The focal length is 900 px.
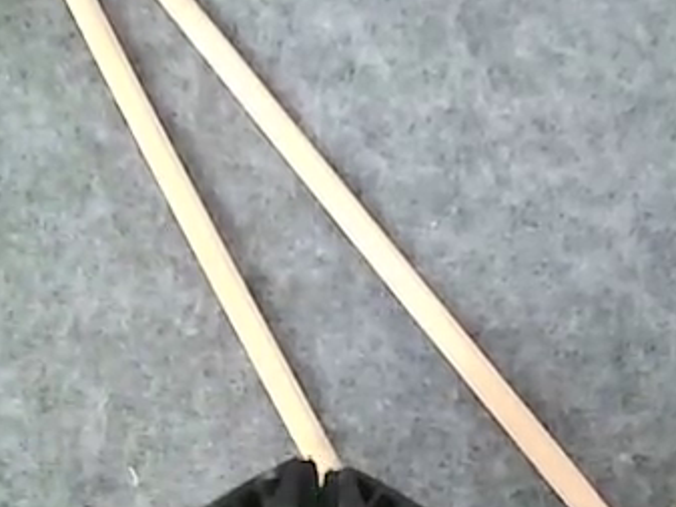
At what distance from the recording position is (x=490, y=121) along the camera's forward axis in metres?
0.17

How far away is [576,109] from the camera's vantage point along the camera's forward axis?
170 millimetres

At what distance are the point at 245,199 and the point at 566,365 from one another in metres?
0.07

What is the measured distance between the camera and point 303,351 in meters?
0.17

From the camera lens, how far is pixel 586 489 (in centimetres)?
15.3

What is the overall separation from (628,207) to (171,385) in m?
0.09

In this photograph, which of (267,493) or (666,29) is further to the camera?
(666,29)

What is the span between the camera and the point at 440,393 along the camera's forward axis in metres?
0.16

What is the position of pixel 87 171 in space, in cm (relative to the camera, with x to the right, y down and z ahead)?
(-4.9, -1.6, 18.2)

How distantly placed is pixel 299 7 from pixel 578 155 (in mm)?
62

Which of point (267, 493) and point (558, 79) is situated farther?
point (558, 79)

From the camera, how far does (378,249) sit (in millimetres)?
167

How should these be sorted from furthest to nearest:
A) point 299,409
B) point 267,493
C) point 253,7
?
point 253,7 → point 299,409 → point 267,493

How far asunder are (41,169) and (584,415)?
11.4cm

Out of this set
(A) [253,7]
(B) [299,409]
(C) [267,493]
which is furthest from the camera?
(A) [253,7]

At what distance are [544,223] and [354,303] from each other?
3.8 cm

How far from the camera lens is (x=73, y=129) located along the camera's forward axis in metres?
0.18

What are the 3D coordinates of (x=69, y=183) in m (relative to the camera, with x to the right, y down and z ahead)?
(-0.052, -0.013, 0.182)

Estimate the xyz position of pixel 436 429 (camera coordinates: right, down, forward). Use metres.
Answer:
(0.018, 0.032, 0.161)

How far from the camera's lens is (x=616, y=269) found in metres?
0.16

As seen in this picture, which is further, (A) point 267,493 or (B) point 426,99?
(B) point 426,99

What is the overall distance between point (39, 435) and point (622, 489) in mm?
108

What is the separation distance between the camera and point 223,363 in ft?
0.56
